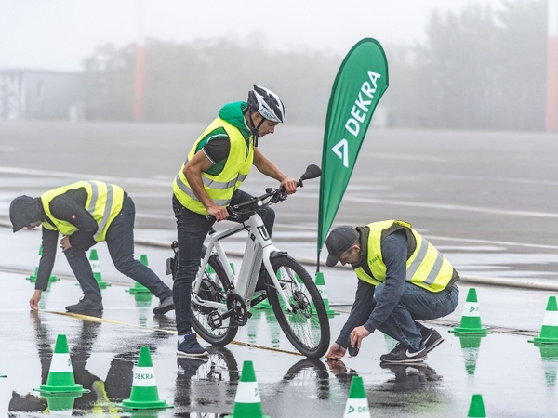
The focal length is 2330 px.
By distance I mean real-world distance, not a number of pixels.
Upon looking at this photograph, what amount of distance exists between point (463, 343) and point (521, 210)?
27.0m

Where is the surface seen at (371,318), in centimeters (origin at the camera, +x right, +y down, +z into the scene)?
(57, 67, 1425)

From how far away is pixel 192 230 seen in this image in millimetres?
15403

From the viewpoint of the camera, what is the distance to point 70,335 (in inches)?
663

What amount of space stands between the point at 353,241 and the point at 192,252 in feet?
5.31

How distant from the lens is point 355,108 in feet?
58.9

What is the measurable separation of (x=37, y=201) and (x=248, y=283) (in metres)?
3.70

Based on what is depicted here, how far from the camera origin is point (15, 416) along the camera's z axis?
11704 millimetres

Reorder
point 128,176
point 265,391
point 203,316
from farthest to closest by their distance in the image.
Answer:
point 128,176, point 203,316, point 265,391

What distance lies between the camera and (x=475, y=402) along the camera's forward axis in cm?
1025

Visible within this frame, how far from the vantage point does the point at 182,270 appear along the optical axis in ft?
50.8

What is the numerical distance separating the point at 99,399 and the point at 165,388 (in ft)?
2.20

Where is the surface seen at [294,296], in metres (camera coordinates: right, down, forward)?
(0.10, 0.56, 14.89)

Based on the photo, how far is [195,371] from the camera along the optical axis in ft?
47.1

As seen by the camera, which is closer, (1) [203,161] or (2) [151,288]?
(1) [203,161]

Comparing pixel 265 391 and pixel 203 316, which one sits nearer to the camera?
pixel 265 391

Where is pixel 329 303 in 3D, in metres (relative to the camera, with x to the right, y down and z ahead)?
(0.45, 0.83, 20.47)

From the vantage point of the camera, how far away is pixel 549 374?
14.2 m

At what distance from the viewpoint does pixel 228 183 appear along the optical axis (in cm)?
1525

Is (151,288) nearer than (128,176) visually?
Yes

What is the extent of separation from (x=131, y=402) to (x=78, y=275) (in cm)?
719

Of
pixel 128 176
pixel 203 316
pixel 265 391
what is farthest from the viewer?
pixel 128 176

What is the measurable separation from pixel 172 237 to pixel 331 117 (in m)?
14.0
